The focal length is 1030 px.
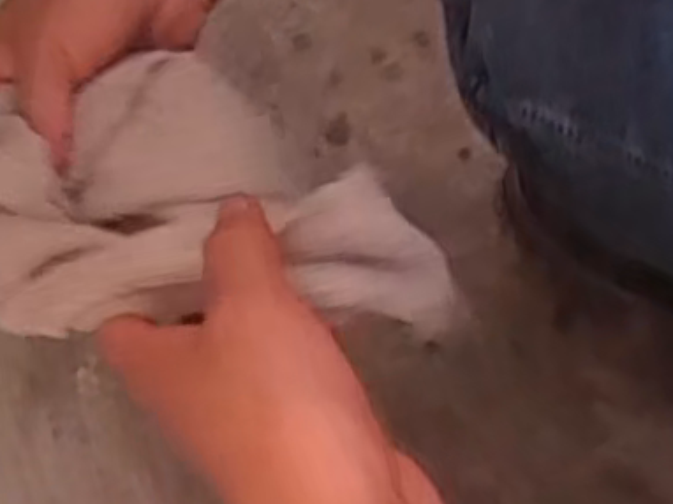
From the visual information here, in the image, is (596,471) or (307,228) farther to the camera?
(596,471)

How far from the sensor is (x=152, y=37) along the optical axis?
38.3 cm

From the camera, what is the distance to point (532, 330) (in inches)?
24.71

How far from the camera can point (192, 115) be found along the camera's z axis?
0.36 meters

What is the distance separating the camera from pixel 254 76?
25.74 inches

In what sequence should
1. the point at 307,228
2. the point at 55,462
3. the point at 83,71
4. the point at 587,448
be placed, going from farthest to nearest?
the point at 587,448, the point at 55,462, the point at 83,71, the point at 307,228

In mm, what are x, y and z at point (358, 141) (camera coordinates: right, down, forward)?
(12, -67, 648)

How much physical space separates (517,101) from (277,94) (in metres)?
0.33

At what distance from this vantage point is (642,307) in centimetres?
64.0

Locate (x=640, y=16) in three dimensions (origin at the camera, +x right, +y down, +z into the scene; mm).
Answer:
(81, -64, 302)

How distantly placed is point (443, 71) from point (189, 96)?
34.5 cm

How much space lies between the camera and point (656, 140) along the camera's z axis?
32.6cm

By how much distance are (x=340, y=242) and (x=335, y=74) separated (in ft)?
1.21

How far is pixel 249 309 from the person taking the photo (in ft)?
0.81

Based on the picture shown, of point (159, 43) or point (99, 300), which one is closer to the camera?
point (99, 300)

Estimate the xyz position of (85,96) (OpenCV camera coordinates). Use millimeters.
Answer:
(-89, -56, 362)

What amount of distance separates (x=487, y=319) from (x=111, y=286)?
14.04 inches

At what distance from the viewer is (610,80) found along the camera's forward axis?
0.31 metres

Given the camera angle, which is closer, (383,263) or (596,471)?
(383,263)

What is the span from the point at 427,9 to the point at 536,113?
14.90 inches

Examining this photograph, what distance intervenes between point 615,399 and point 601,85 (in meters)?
0.35

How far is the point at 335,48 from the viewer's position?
0.68 m

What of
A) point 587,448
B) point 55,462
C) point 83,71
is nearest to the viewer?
point 83,71
